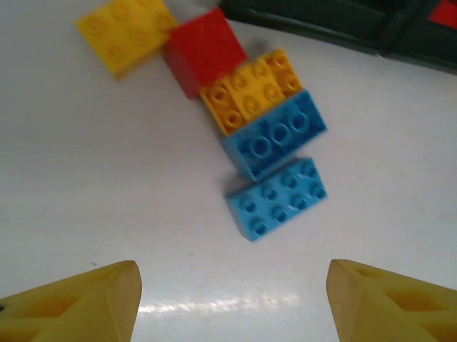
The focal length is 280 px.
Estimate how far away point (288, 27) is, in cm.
17.2
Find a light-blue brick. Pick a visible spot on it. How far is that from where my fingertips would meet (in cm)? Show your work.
Where the fingertips would meet: at (233, 274), depth ≈ 9.4 cm
Light-blue brick: at (277, 199), depth ≈ 18.2 cm
Ahead = object depth − fingertip depth = 18.2 − 9.4 = 8.8 cm
Right of the fingertips ≈ 3.0 cm
Down from the fingertips ≈ -1.6 cm
Total distance = √(ahead² + right² + down²) = √(8.8² + 3.0² + (-1.6)²) = 9.4 cm
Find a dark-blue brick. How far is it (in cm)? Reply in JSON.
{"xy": [275, 135], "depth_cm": 18.1}
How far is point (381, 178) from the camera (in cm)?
23.3
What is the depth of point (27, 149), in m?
0.156
